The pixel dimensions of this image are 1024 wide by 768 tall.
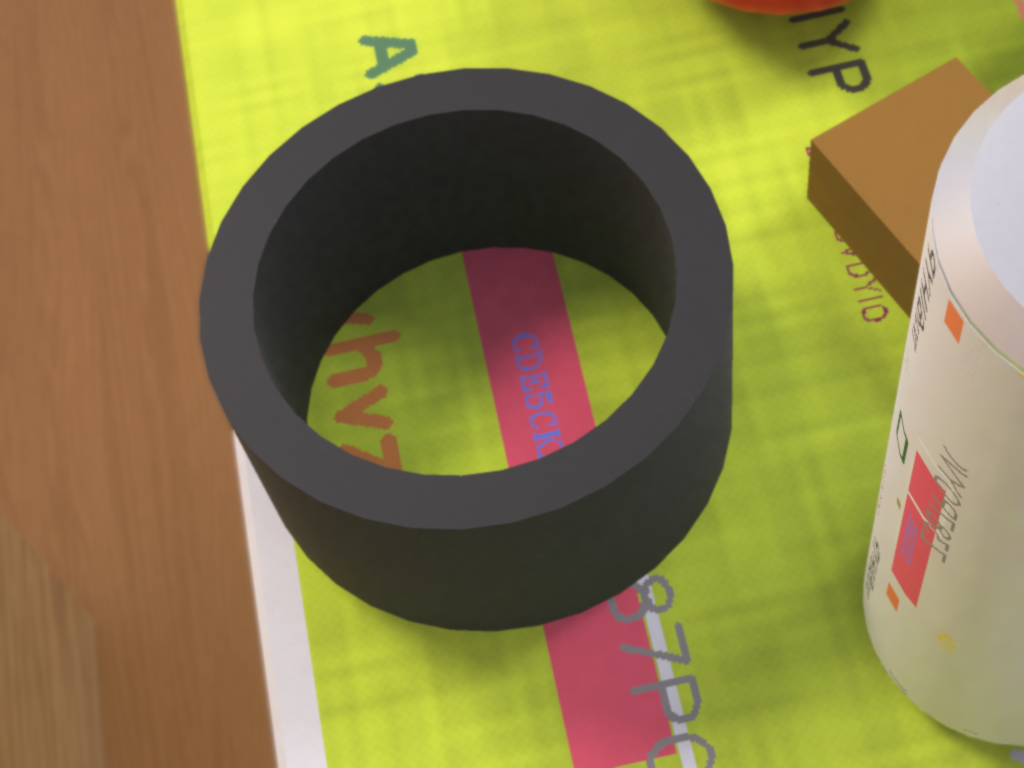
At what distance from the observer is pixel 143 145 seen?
1414 mm

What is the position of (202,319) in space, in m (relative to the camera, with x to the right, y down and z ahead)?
(-0.055, -0.012, 0.320)

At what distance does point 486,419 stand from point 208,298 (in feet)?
0.216

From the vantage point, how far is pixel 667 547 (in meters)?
0.338

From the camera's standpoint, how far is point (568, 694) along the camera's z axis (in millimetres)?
330

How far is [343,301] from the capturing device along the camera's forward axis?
1.207 feet

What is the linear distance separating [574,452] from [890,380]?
85 millimetres

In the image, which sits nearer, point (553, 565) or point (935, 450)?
point (935, 450)

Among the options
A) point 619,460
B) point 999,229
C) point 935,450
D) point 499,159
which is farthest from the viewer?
point 499,159

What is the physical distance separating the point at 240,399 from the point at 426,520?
41 mm

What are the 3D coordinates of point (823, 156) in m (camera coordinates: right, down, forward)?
(0.062, -0.045, 0.356)

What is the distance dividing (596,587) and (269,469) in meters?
0.066

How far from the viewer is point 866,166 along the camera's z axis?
0.353 meters

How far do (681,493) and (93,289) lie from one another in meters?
1.091

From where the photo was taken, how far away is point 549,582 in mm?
321

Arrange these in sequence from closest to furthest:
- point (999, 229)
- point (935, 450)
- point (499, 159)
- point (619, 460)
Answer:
1. point (999, 229)
2. point (935, 450)
3. point (619, 460)
4. point (499, 159)

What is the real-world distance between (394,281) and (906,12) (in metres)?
0.129

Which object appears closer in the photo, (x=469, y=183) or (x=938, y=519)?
(x=938, y=519)

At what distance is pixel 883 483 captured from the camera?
28.6 centimetres

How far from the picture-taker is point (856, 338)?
0.359 m

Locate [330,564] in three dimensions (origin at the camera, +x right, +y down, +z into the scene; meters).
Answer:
(-0.034, 0.034, 0.334)

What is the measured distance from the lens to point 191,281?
134.8 centimetres
